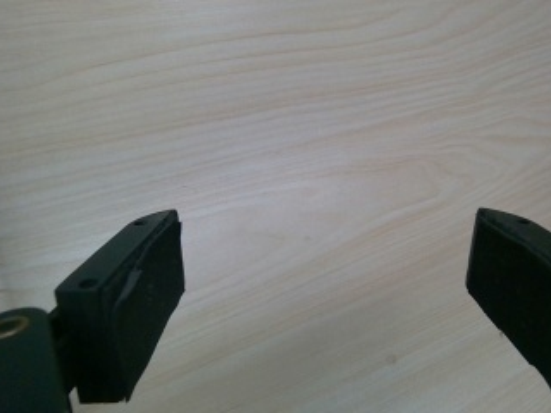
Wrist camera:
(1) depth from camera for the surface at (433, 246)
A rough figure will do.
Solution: 235 millimeters
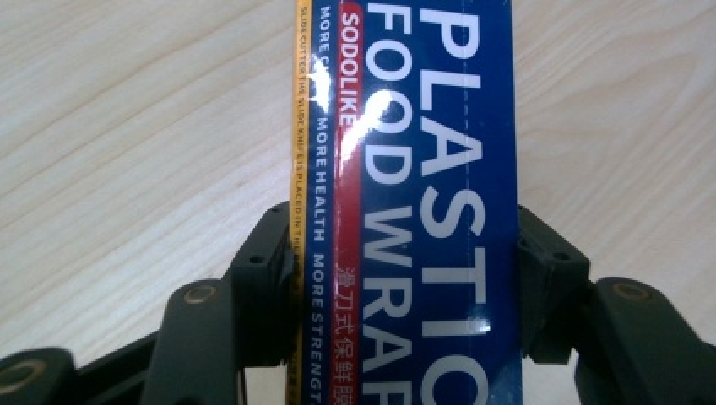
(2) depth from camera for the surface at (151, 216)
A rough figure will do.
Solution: 139 millimeters
